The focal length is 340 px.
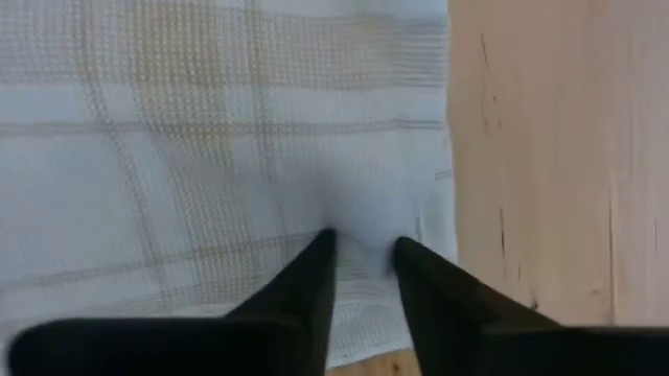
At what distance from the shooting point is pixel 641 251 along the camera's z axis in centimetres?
14.1

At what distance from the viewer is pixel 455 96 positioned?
0.11m

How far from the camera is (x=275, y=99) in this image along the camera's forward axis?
0.10m

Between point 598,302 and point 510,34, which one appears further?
point 598,302

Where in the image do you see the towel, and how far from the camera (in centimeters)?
(364,232), 11.3 centimeters

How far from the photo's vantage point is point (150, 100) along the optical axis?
3.52 inches

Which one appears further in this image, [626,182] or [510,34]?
[626,182]

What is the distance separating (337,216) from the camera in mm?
110

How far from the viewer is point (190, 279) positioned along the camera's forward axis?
10.3 cm

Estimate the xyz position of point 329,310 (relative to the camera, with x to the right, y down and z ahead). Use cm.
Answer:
(-0.1, 3.0, 8.4)

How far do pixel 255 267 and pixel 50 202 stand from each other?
5.8cm

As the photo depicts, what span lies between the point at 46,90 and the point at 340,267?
95mm

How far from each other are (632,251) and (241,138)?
0.533ft

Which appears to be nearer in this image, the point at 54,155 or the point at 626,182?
the point at 54,155

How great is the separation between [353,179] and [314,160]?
0.046 ft

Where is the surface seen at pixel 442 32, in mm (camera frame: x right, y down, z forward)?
(32, -47, 101)

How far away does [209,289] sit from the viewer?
0.10 meters

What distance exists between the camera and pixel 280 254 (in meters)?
0.11
